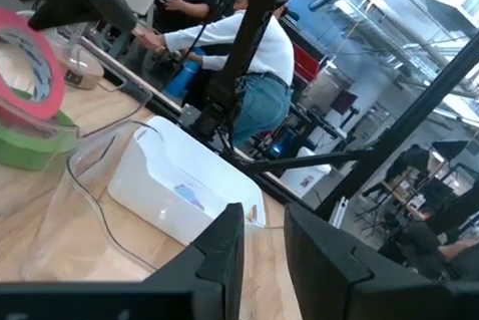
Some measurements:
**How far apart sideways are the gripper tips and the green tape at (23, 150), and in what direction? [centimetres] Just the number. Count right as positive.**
-22.6

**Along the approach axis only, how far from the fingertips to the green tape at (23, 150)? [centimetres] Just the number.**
21.4

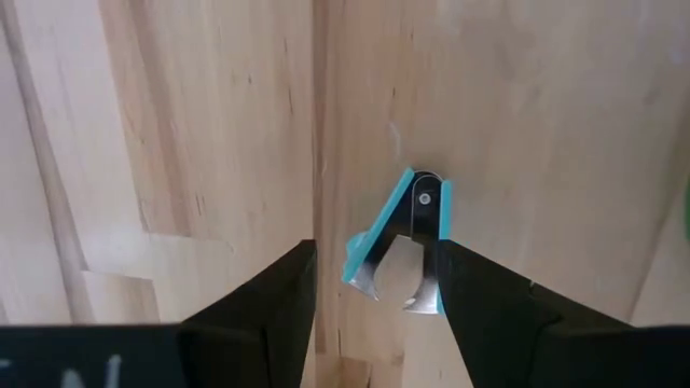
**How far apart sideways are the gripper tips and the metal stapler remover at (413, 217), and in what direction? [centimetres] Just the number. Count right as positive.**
1.5

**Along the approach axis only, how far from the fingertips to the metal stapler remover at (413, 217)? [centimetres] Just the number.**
2.9

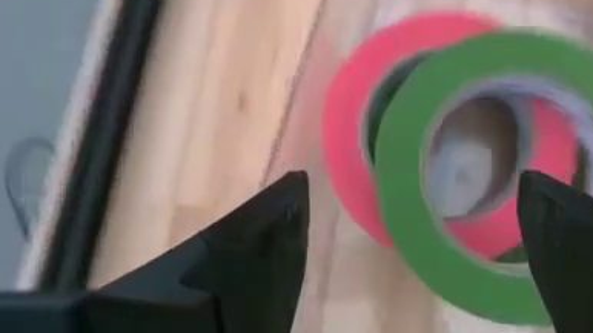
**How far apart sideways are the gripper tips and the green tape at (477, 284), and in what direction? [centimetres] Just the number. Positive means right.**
2.7

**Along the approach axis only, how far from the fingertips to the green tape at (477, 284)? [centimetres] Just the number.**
5.0

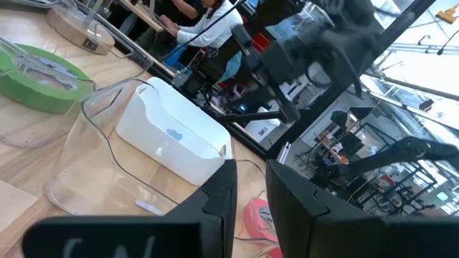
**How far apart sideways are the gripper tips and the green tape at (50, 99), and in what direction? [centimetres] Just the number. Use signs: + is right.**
-25.3

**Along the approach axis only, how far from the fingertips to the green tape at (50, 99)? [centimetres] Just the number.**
20.6

